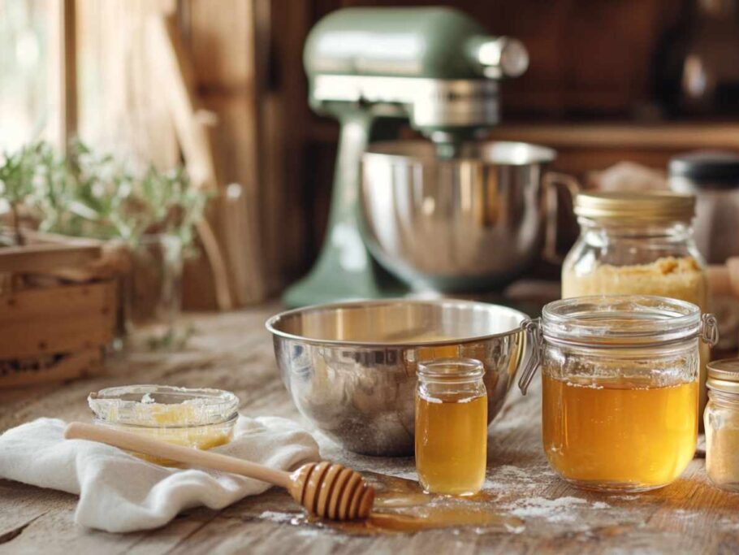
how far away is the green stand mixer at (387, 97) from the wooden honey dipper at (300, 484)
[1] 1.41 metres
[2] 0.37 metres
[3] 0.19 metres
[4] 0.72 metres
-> 4
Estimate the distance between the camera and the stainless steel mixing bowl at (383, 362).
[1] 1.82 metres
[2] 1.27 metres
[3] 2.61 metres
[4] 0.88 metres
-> 2
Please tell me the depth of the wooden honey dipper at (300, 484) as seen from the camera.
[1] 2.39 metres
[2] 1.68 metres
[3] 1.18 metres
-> 3
